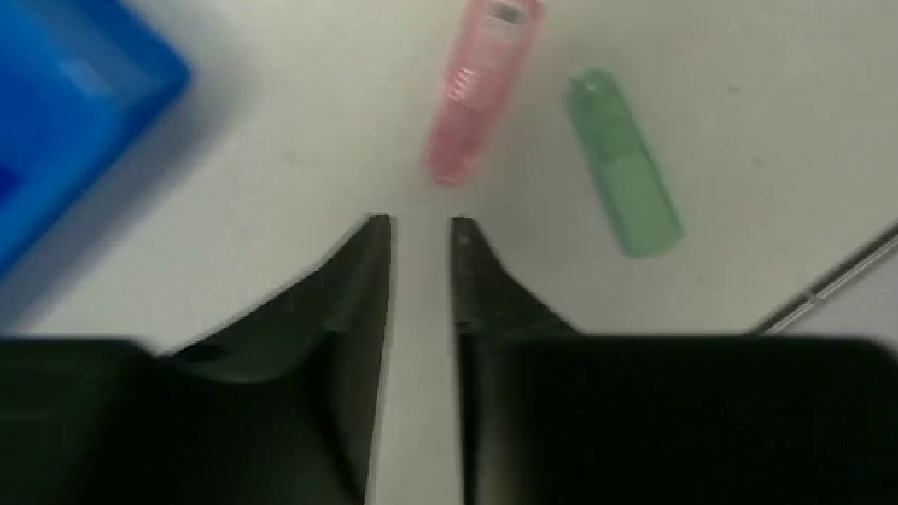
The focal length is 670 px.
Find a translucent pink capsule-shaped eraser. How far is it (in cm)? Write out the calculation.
Pixel: (497, 33)
Edge pixels: (445, 75), (510, 95)
Span in pixels = √((510 − 445)² + (95 − 75)²) = 68 px
Real span ≈ 2.8 cm
Depth = focal length × real span ÷ span in pixels = 670 × 2.8 ÷ 68 = 27.6 cm
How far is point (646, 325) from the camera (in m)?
0.308
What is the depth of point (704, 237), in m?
0.297
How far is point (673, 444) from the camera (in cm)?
3.1
